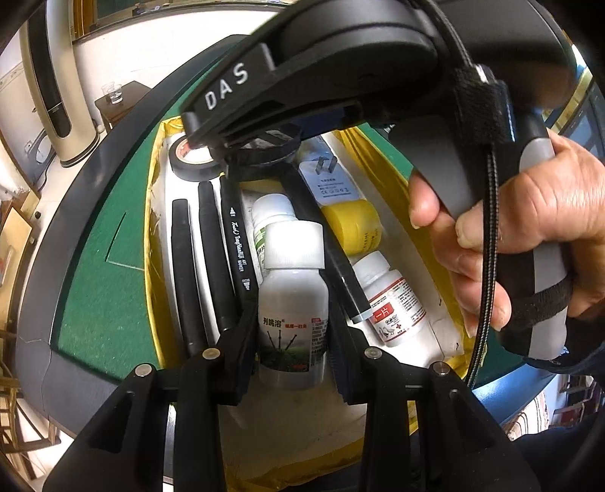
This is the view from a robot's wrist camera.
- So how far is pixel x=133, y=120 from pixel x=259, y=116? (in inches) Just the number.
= 10.2
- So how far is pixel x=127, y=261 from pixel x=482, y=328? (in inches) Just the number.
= 8.2
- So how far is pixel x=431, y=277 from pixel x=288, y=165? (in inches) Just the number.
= 5.3
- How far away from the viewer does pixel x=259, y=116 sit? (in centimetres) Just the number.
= 6.6
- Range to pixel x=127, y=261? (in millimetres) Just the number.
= 141
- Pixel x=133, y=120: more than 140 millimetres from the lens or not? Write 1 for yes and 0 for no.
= 1
